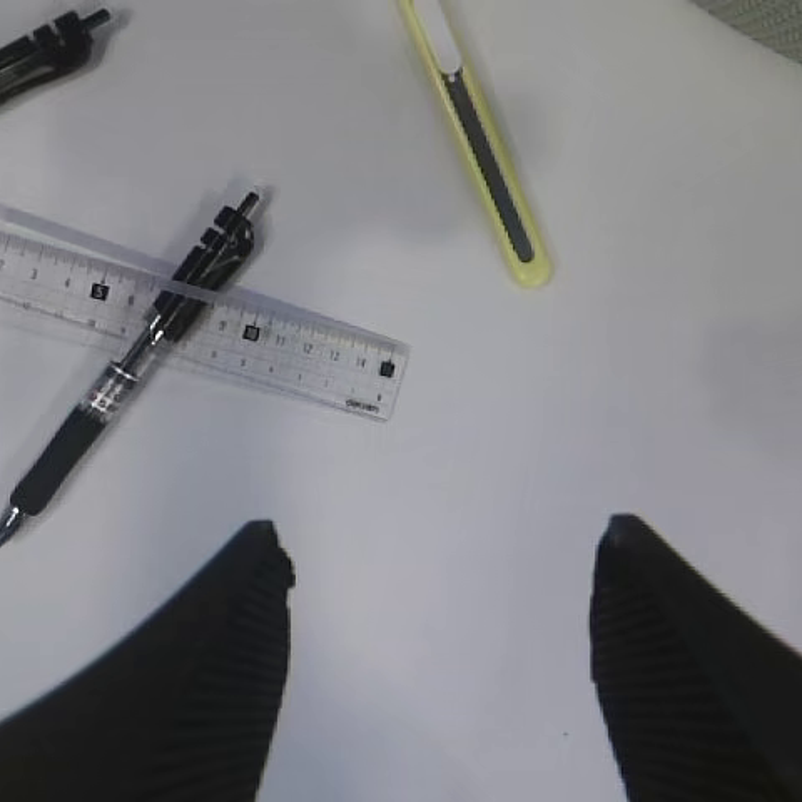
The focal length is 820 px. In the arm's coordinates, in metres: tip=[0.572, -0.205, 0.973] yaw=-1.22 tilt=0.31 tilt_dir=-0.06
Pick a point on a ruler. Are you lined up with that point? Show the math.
Ruler: at (293, 351)
Spot straight below the gripper: (364, 370)
Gap right in the picture ≈ -0.025 m
Gap up in the picture ≈ 0.007 m
Picture right, in the arm's axes = (cos(yaw), sin(yaw)) = (cos(-1.22), sin(-1.22)) = (0.344, -0.939)
Picture up, in the arm's axes = (-sin(yaw), cos(yaw)) = (0.939, 0.344)
Move = gap right * picture right + gap up * picture up = -0.025 * (0.344, -0.939) + 0.007 * (0.939, 0.344) = (-0.002, 0.026) m
Target = tip + move = (0.572, -0.205) + (-0.002, 0.026) = (0.570, -0.179) m
Distance to move = sqrt((-0.002)^2 + 0.026^2) = 0.026 m
Lined up (within 0.02 m)? 0.026 >= 0.02, so no
